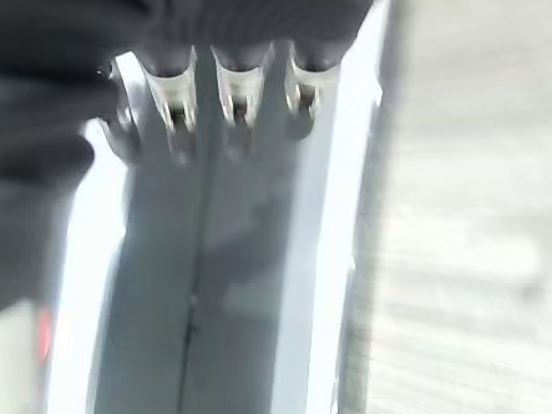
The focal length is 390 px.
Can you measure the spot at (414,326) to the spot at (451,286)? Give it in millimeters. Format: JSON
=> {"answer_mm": 87}
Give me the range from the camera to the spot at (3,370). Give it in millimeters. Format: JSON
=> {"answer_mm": 127}
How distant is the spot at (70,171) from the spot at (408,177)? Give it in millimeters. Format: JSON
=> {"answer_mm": 674}
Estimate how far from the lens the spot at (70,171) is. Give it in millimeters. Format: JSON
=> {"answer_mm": 58}
